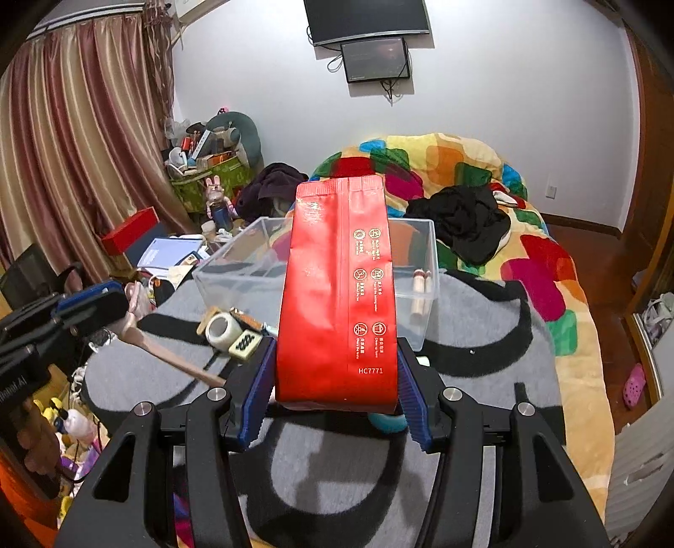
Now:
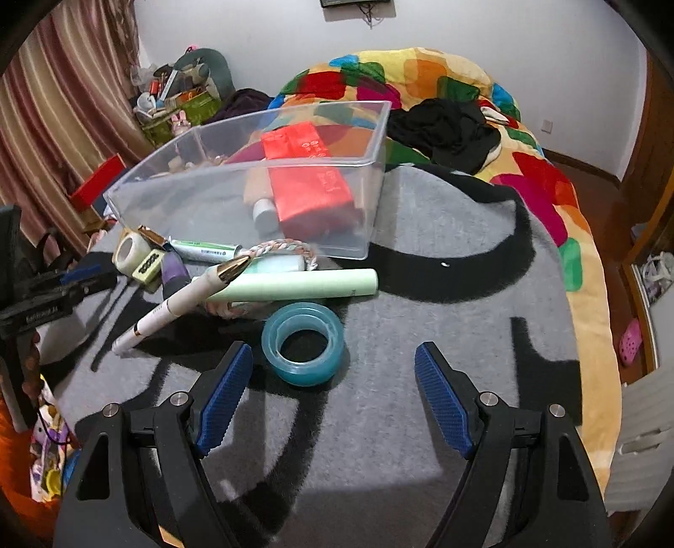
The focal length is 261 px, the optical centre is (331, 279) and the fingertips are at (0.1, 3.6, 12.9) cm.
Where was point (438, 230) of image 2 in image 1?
[467, 326]
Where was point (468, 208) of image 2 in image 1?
[487, 307]
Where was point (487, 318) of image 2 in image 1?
[499, 384]
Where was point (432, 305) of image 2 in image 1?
[465, 379]
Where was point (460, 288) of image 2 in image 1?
[482, 367]
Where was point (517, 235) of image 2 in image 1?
[521, 326]
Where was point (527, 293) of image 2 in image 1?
[526, 365]
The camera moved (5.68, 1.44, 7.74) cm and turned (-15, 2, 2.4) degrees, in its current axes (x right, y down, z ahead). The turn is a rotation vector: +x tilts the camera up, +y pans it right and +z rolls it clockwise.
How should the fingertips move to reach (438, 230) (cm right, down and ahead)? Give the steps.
Same point in image 1: (467, 326)
Lens distortion: too large to triangulate
Estimated depth ≈ 18.0 cm
Right of the camera ≈ 8.0 cm
Down from the camera ≈ -3.6 cm
Offset = (right, down, depth) - fingertips = (8.0, -3.6, 18.0) - (0.1, 3.6, 12.9) = (7.9, -7.2, 5.1) cm
Is that point where the fingertips would close? no
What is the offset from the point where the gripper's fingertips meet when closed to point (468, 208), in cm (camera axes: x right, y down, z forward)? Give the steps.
Same point in image 1: (487, 307)
Lens distortion: too large to triangulate
Estimated depth ≈ 18.6 cm
Right of the camera ≈ 11.2 cm
Down from the camera ≈ -5.8 cm
Offset = (right, down, depth) - fingertips = (11.2, -5.8, 18.6) - (0.1, 3.6, 12.9) = (11.1, -9.4, 5.7) cm
Is that point where the fingertips would close? no
